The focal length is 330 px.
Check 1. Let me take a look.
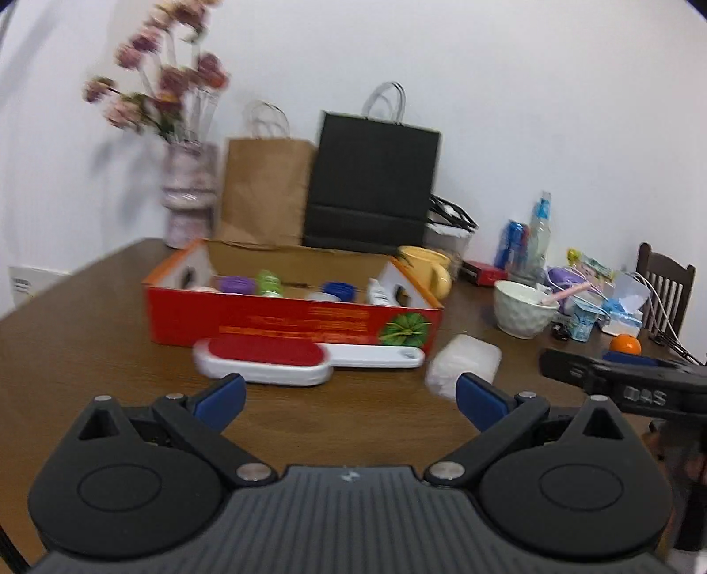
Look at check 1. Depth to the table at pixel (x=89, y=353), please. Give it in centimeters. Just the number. 27.3
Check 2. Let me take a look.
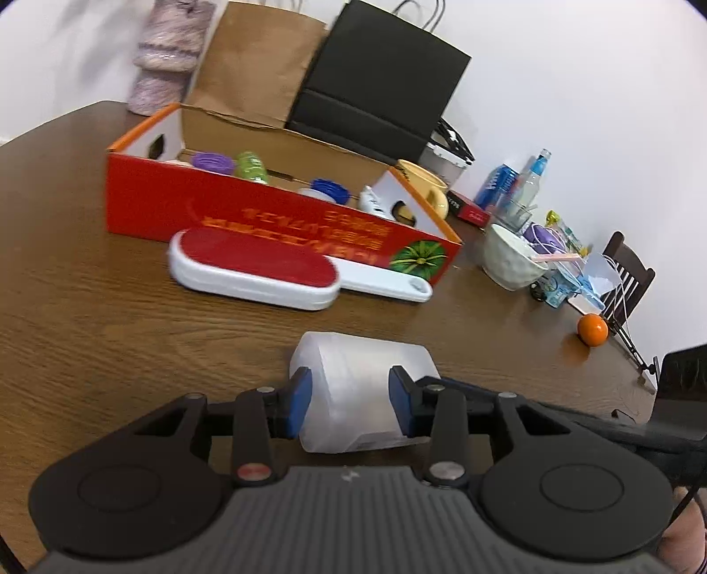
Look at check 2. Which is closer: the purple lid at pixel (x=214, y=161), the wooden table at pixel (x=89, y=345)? wooden table
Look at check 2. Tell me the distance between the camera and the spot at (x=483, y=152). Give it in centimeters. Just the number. 71.1
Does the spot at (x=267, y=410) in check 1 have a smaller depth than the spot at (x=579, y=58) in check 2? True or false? true
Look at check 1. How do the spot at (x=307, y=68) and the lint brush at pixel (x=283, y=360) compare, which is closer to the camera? lint brush at pixel (x=283, y=360)
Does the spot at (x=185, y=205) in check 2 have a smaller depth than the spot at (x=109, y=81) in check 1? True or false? true
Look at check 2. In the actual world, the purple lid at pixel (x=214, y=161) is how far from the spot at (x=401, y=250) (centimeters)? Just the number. 24.3
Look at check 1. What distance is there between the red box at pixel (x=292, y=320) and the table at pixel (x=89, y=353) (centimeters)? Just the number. 24.0
